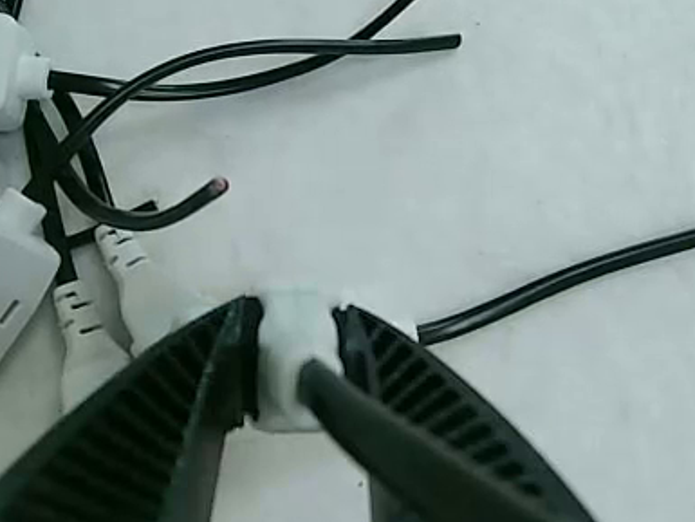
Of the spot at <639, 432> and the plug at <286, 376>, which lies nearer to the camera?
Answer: The plug at <286, 376>, it seems.
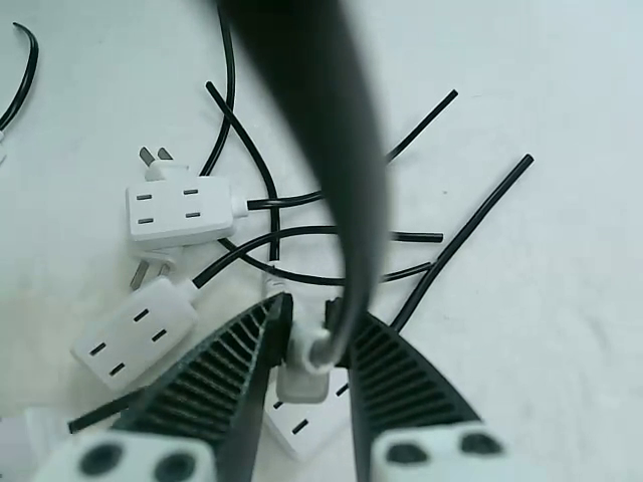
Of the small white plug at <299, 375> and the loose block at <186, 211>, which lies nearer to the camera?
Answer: The small white plug, it seems.
